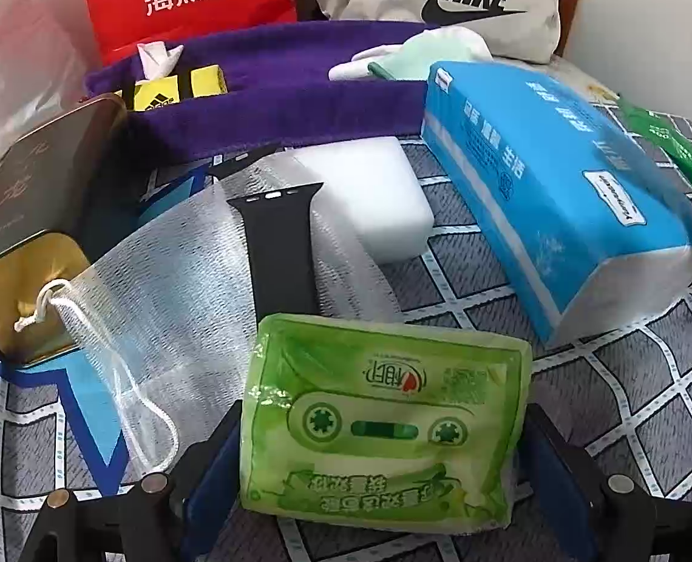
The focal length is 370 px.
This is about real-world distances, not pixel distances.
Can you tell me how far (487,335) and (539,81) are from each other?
0.16 meters

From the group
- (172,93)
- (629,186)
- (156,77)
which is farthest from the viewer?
(156,77)

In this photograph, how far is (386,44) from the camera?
33.1cm

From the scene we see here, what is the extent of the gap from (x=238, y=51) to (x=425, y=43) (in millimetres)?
197

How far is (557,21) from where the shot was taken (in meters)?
0.37

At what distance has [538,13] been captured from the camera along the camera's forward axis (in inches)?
13.36

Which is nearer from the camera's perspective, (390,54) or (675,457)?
(675,457)

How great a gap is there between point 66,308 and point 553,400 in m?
0.17

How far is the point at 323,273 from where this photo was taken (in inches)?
4.85

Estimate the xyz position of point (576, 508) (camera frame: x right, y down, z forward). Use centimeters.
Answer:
(4.8, 4.8, 5.7)

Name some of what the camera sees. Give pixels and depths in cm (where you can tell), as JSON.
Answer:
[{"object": "light green tissue pack", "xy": [386, 420], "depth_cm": 8.6}, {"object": "dark tin box", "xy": [30, 215]}, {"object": "white sponge block", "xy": [375, 196], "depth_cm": 14.0}, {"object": "clear drawstring bag", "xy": [162, 286]}, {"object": "black watch strap", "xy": [279, 252], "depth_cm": 12.3}, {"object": "blue tissue pack", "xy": [551, 183], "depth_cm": 11.1}]

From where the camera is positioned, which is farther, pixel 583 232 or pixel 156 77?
pixel 156 77

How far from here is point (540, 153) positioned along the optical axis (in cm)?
12.0

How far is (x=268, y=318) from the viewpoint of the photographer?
0.321 feet

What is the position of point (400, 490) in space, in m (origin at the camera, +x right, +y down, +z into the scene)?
(0.012, 0.051, 0.080)

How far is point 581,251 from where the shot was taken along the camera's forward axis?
0.10 m

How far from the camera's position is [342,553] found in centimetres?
8.6

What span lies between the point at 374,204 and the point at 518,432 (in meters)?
0.09
